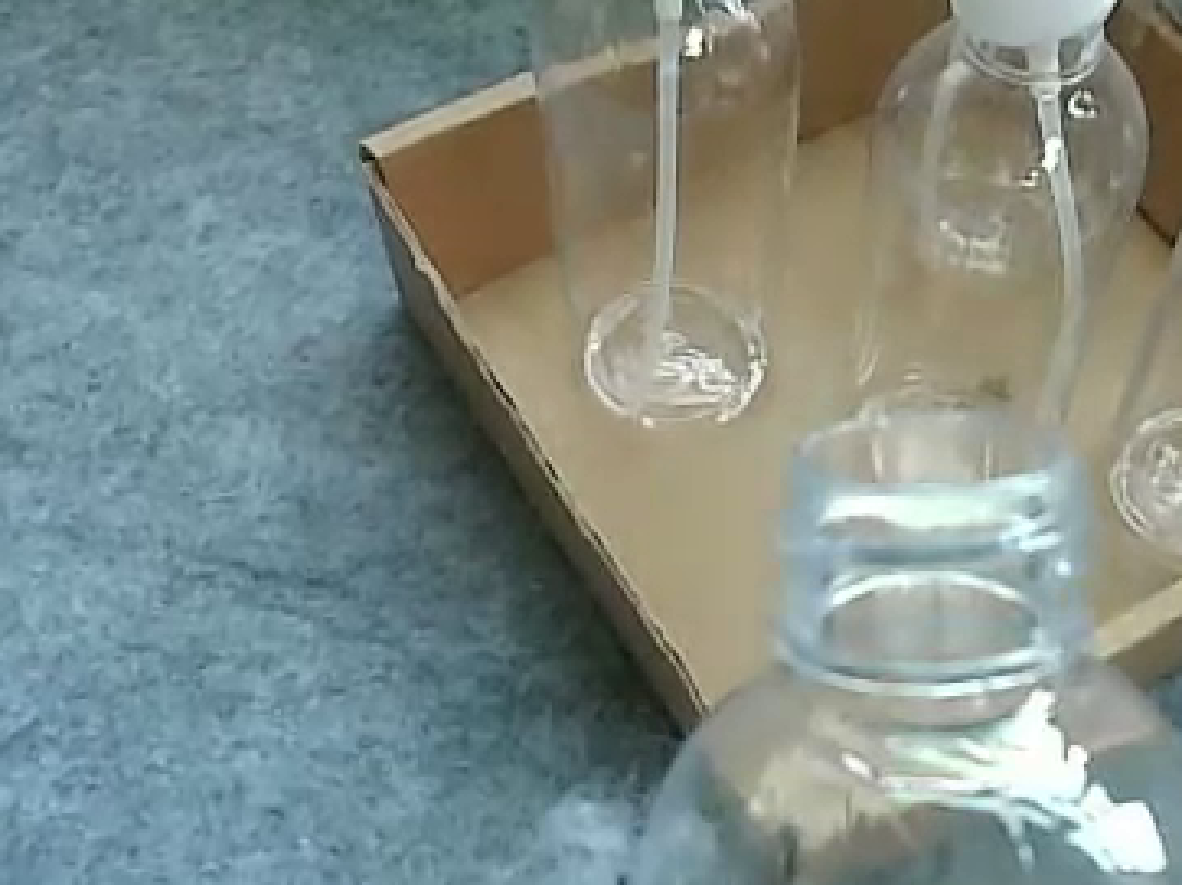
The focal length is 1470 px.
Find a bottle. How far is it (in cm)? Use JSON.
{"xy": [664, 37], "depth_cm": 21.8}
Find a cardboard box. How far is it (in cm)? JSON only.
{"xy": [664, 517], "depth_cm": 28.3}
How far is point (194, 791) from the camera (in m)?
0.25
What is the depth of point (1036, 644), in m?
0.12
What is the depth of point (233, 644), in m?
0.27
